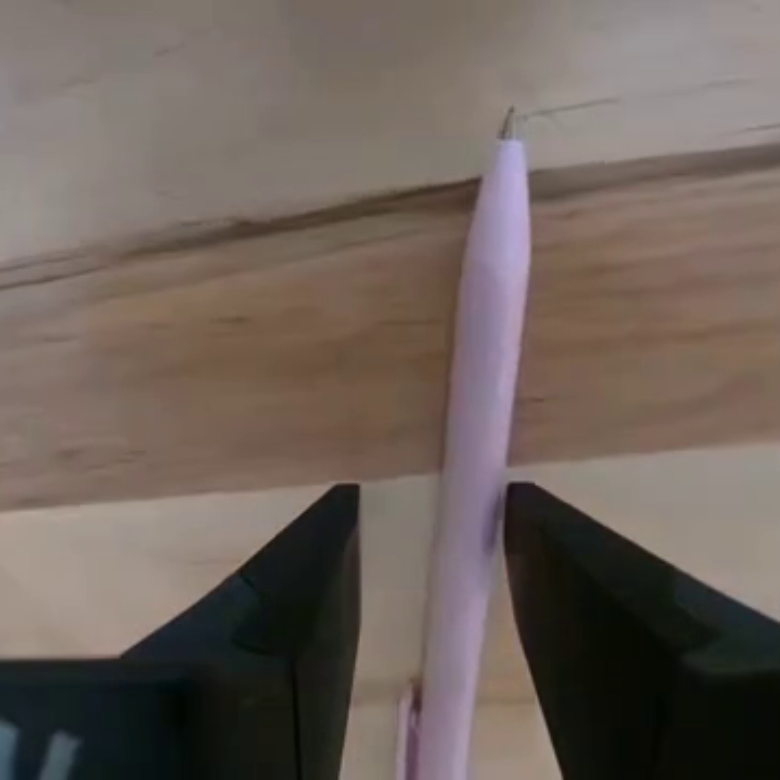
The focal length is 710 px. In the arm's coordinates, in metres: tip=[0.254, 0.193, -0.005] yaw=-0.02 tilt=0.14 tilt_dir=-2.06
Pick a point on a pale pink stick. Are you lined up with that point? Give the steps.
Pale pink stick: at (475, 412)
Spot straight below the gripper: (442, 501)
Error right in the picture ≈ 0.004 m
Error up in the picture ≈ 0.016 m
Picture right, in the arm's axes = (cos(yaw), sin(yaw)) = (cos(-0.02), sin(-0.02)) = (1.000, -0.020)
Picture up, in the arm's axes = (-sin(yaw), cos(yaw)) = (0.020, 1.000)
Move = error right · picture right + error up · picture up = 0.004 · (1.000, -0.020) + 0.016 · (0.020, 1.000) = (0.004, 0.016) m
Goal = tip + move = (0.254, 0.193) + (0.004, 0.016) = (0.258, 0.209) m
Distance to move = √(0.004² + 0.016²) = 0.016 m
Lined up (within 0.02 m)? 0.016 < 0.02, so yes
